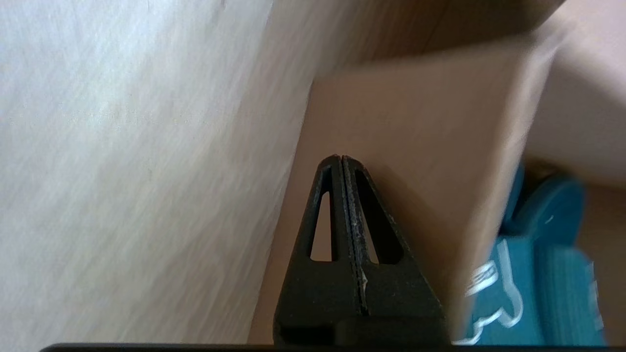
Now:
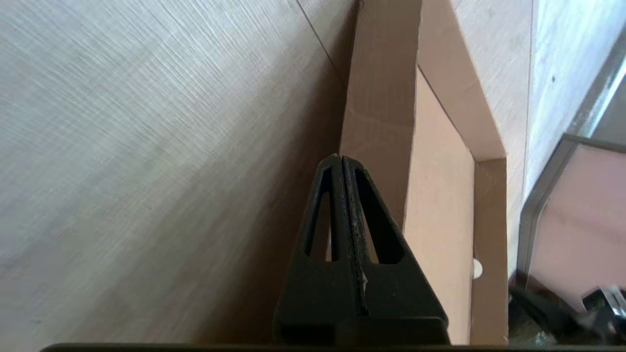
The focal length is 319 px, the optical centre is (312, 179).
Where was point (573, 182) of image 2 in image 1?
out of view
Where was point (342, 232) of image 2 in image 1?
on the gripper
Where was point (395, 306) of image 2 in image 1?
on the gripper
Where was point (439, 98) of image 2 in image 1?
out of view
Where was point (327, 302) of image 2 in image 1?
on the gripper
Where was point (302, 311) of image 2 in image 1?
on the gripper
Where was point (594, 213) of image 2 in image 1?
out of view
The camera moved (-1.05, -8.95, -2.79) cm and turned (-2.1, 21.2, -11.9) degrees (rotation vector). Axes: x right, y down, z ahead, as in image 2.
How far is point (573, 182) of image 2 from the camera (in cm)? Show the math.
Same point in image 1: out of view, so can't triangulate
Depth by eye: about 76.6 cm
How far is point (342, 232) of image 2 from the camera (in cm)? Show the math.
Same point in image 1: it moves with the camera, so can't triangulate
Depth by eye: about 9.0 cm
